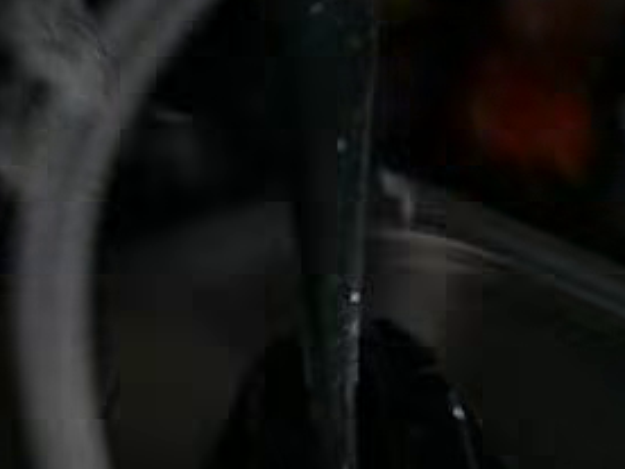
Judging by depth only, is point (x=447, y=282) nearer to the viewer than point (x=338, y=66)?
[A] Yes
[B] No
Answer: [B]
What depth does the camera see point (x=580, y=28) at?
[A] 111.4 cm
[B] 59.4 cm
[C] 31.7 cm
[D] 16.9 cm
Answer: [B]
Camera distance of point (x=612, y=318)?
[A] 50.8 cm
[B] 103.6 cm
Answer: [A]
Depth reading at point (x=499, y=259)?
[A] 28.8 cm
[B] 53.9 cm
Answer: [B]
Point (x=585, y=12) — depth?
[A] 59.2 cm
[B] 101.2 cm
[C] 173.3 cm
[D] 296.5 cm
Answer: [A]
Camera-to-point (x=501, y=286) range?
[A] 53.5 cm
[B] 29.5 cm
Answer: [A]
